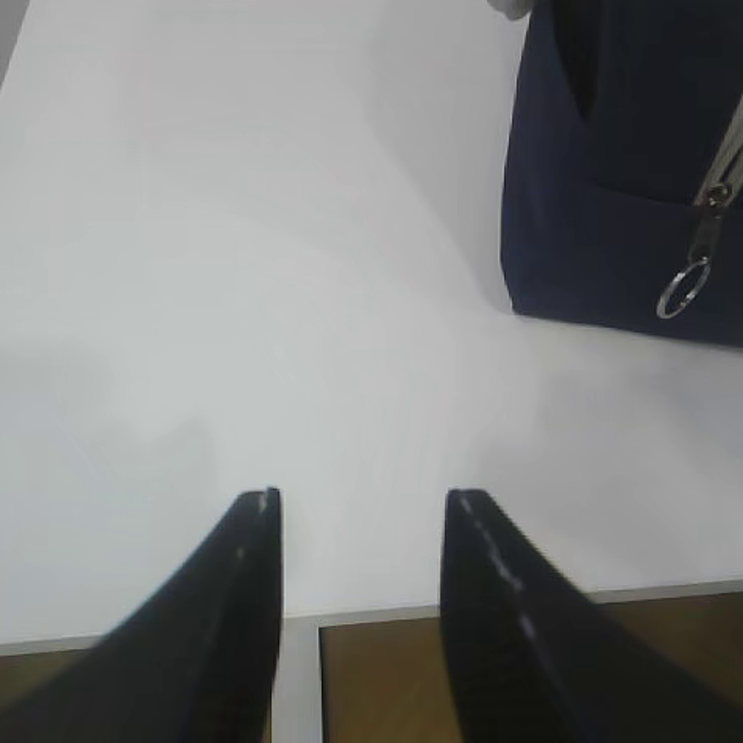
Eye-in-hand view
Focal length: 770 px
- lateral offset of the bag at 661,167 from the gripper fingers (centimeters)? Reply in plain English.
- The side-to-side move that centers the gripper on the bag at 661,167 is 12.6 cm to the right.
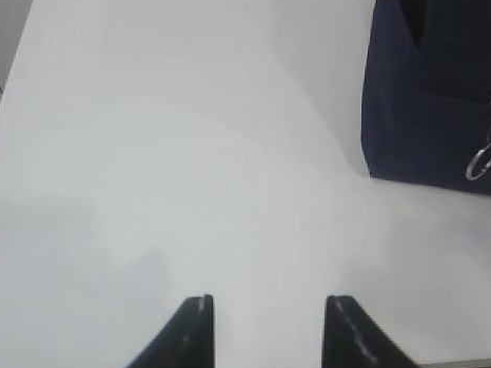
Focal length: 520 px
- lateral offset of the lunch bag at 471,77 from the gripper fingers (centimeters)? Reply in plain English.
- The side-to-side move that centers the gripper on the lunch bag at 471,77 is 12.7 cm to the right.
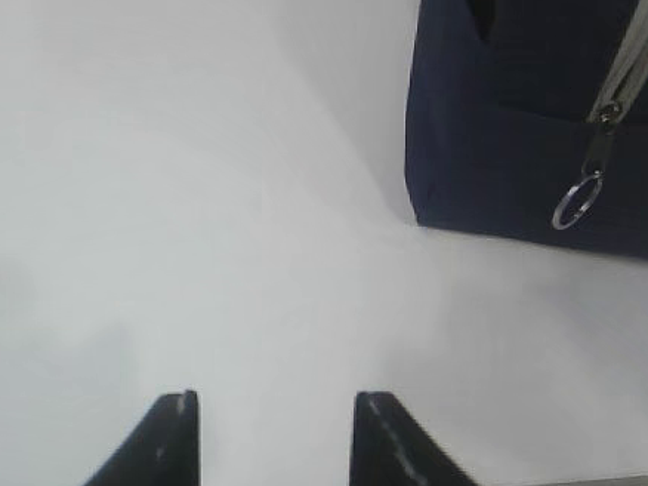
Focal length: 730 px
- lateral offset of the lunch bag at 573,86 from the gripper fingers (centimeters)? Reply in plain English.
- The side-to-side move that centers the gripper on the lunch bag at 573,86 is 13.2 cm to the right.
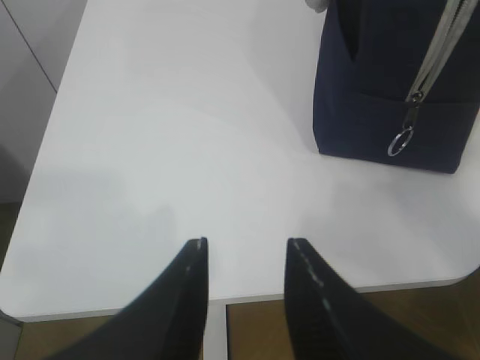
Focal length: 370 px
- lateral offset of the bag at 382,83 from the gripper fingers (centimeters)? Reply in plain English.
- The side-to-side move that centers the gripper on the bag at 382,83 is 12.0 cm to the right.
